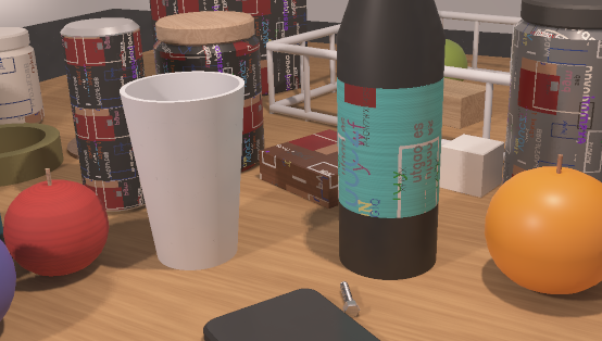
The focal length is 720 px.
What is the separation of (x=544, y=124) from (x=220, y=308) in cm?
24.2

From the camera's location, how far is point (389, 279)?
0.421 meters

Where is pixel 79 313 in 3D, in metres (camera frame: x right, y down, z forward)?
(-0.122, 0.079, 0.397)

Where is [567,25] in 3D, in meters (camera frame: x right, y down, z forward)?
(0.165, -0.090, 0.446)

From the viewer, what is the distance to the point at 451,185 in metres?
0.540

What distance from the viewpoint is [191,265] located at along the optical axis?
17.23 inches

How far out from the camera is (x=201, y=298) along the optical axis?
0.409m

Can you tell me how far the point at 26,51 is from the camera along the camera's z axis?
702 mm

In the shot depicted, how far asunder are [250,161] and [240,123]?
166mm

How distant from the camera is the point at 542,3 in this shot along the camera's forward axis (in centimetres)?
45.6

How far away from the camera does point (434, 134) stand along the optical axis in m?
0.399

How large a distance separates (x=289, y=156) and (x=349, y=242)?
0.455 ft

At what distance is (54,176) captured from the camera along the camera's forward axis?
1.956 feet

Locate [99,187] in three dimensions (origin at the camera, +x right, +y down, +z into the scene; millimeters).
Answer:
(-143, 12, 510)

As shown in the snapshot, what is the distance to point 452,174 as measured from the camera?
0.537 metres
